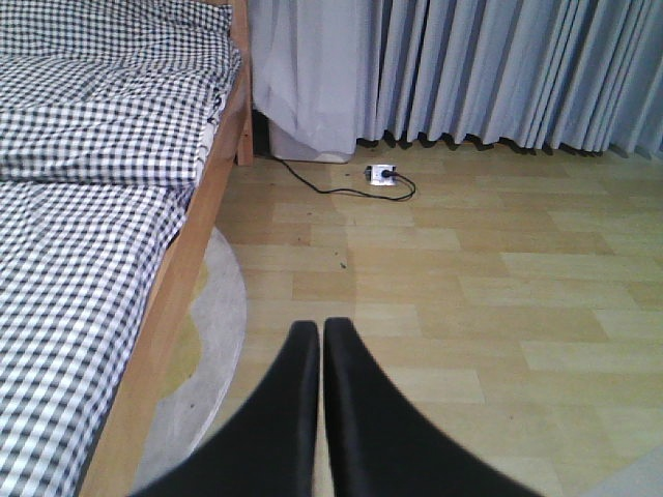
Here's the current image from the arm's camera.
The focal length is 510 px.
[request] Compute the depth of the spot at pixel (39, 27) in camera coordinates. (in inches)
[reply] 58.5 inches
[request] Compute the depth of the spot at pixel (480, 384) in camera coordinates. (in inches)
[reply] 49.2 inches
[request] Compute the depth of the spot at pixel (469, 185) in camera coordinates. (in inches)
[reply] 80.6 inches
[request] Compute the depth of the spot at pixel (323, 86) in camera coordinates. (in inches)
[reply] 77.4 inches
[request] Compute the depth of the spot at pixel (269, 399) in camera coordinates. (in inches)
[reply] 3.3 inches
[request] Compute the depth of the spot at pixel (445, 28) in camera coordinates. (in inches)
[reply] 79.3 inches
